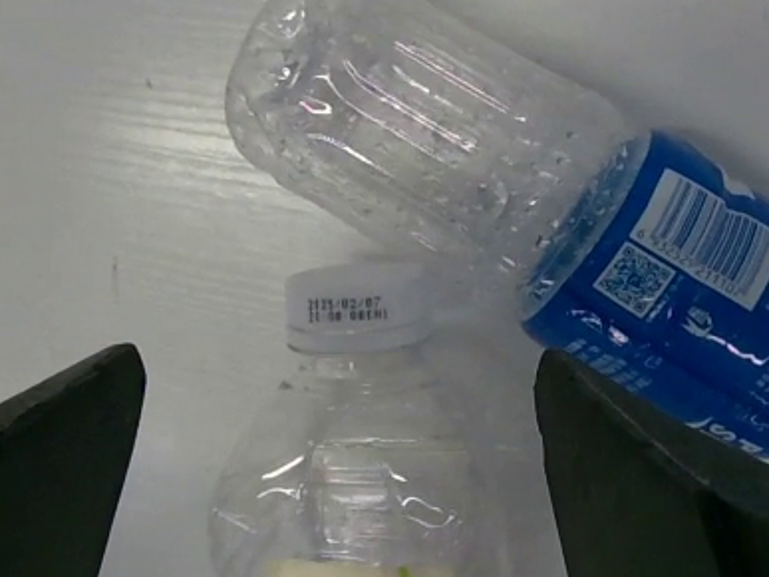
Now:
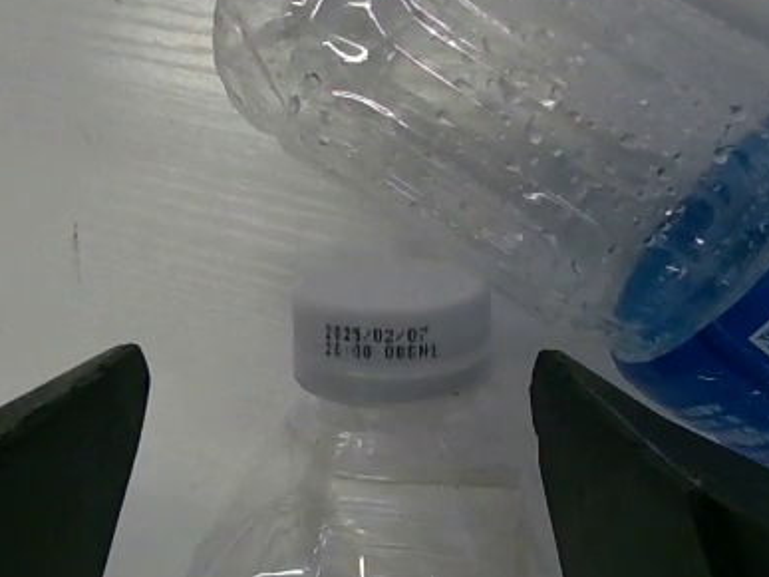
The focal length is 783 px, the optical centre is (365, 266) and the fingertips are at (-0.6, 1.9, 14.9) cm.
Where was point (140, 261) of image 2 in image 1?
[164, 284]
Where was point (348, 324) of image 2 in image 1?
[324, 297]
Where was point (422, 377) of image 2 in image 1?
[378, 333]
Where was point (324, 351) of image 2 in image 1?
[308, 319]
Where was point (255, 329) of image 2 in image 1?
[254, 333]
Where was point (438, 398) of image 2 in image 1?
[391, 348]
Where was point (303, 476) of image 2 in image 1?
[294, 415]
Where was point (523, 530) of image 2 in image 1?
[458, 447]
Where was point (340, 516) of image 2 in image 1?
[323, 438]
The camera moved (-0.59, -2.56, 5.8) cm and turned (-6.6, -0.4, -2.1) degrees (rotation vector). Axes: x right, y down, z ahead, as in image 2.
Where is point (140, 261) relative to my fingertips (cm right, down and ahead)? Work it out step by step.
In image 1: (164, 284)
Lens distortion: small
Without the rotation = (164, 284) rotated by (6.6, 0.4, 2.1) degrees = (170, 186)
Shift in y = 186 - 261 = -75 px
Pixels from centre = 186 - 266 = -80 px
Depth = (focal length · move down - pixels from centre · move ahead) / shift = (783 · (-2.56) - (-80) · 5.8) / (-75) = (-2004.48 - (-464)) / (-75) = -1540.48 / (-75) = 20.5 cm
Right of the camera = (x - centre x) · depth / focal length = (140 - 365) · 20.5 / 783 = -5.9 cm
Down from the camera = (y - centre y) · depth / focal length = (261 - 266) · 20.5 / 783 = -0.1 cm
Offset = (right, down, depth) - fingertips = (-5.9, -0.1, 20.5) - (-0.6, 1.9, 14.9) = (-5.3, -2.0, 5.6) cm
Between the fingers? no
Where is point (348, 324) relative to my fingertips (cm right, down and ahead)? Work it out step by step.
In image 1: (324, 297)
Lens distortion: small
Without the rotation = (324, 297) rotated by (6.6, 0.4, 2.1) degrees = (330, 205)
Shift in y = 205 - 324 = -119 px
Pixels from centre = 205 - 266 = -61 px
Depth = (focal length · move down - pixels from centre · move ahead) / shift = (783 · (-2.56) - (-61) · 5.8) / (-119) = (-2004.48 - (-353.8)) / (-119) = -1650.68 / (-119) = 13.9 cm
Right of the camera = (x - centre x) · depth / focal length = (348 - 365) · 13.9 / 783 = -0.3 cm
Down from the camera = (y - centre y) · depth / focal length = (324 - 266) · 13.9 / 783 = 1.0 cm
Offset = (right, down, depth) - fingertips = (-0.3, 1.0, 13.9) - (-0.6, 1.9, 14.9) = (0.3, -0.9, -1.0) cm
Between the fingers? maybe
